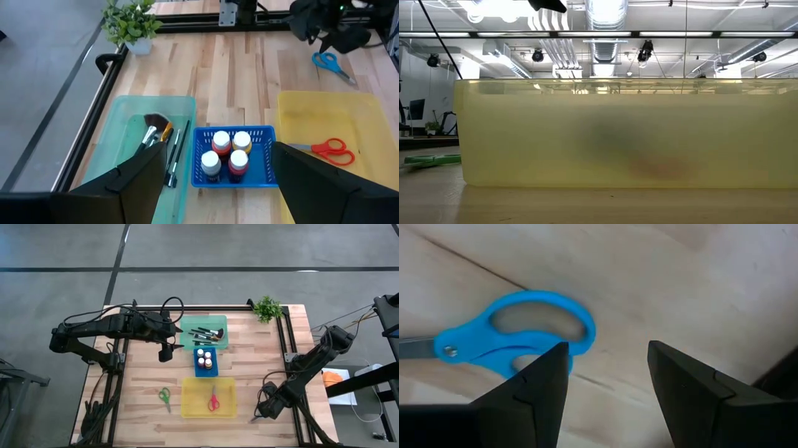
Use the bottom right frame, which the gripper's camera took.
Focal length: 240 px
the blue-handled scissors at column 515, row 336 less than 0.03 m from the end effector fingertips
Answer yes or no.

No.

